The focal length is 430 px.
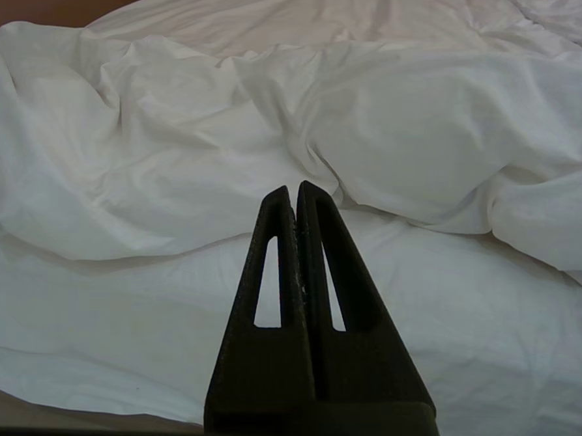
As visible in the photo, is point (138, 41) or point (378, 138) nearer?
point (378, 138)

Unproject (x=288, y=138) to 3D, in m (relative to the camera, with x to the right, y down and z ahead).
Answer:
(-0.004, -0.095, 0.507)

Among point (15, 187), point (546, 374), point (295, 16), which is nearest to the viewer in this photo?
point (15, 187)

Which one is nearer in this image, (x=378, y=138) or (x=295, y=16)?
(x=378, y=138)

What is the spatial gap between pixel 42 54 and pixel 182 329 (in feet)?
1.19

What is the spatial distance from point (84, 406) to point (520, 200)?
2.068 ft

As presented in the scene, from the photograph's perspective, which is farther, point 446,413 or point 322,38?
point 322,38

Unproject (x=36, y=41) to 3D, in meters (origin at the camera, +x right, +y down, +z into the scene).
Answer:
(-0.334, -0.232, 0.532)

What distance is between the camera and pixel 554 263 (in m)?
0.48

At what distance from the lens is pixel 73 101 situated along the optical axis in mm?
428

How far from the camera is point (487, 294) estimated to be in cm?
48.9

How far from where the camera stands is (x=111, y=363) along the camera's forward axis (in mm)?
573

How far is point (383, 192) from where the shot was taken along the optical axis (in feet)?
1.71

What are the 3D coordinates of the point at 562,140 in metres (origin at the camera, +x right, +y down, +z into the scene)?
(0.284, -0.081, 0.468)

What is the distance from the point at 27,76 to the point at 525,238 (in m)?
0.56

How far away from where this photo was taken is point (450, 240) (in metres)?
0.54

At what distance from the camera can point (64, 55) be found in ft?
1.66

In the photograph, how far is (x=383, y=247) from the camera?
1.698ft

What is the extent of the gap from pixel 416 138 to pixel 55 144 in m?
0.37

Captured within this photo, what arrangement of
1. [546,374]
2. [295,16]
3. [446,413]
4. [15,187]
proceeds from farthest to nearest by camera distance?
[295,16]
[446,413]
[546,374]
[15,187]

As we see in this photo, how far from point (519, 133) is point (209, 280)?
0.37 meters

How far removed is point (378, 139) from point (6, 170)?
0.39 meters

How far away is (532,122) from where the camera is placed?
18.31 inches
